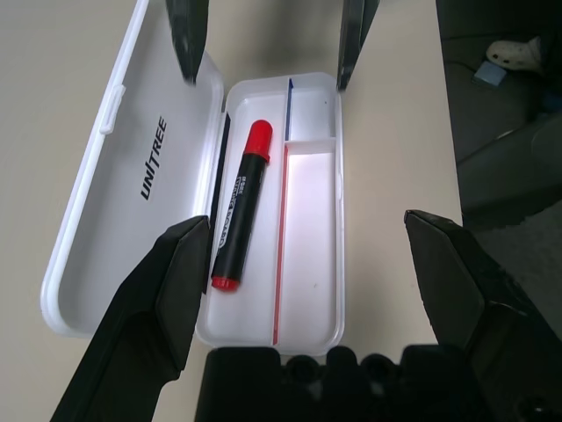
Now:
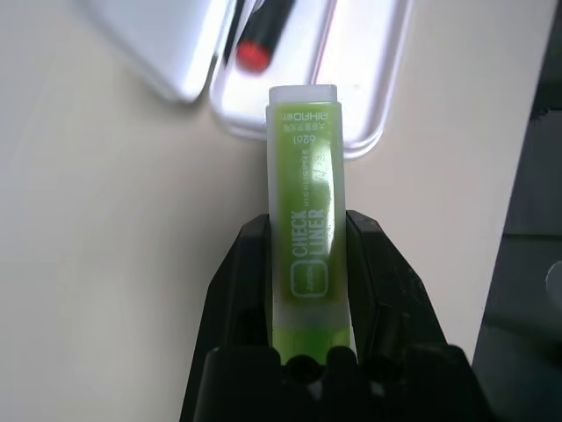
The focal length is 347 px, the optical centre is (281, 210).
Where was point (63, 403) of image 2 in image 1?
out of view
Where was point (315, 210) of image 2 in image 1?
out of view
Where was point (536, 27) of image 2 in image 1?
[447, 205]
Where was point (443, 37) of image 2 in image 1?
[375, 228]
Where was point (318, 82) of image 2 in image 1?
[282, 290]
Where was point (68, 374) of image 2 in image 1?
out of view
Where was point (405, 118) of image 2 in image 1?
[361, 305]
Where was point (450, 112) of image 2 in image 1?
[399, 291]
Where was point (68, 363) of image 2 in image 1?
out of view
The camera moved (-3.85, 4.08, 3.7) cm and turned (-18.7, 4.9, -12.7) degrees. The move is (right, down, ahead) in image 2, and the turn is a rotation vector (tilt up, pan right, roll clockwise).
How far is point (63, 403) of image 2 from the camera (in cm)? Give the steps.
In image 1: out of view, so can't triangulate
Estimated depth: about 16.1 cm
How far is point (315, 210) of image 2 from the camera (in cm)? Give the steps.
In image 1: out of view, so can't triangulate
Estimated depth: about 11.0 cm
